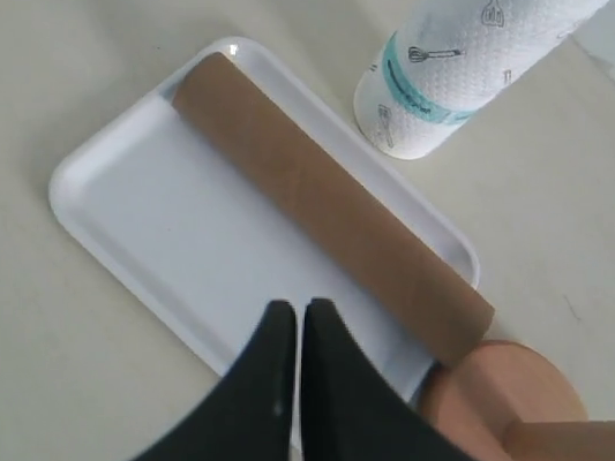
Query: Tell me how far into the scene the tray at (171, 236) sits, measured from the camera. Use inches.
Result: 14.6 in
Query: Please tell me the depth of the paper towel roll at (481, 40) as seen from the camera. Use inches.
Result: 12.5 in
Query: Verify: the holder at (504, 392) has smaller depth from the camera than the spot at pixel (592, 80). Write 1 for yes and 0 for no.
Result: 1
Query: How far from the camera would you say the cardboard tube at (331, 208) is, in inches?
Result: 14.5 in
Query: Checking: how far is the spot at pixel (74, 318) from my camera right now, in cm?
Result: 33.8 cm
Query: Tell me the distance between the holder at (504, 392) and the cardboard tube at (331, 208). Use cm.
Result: 17.0 cm
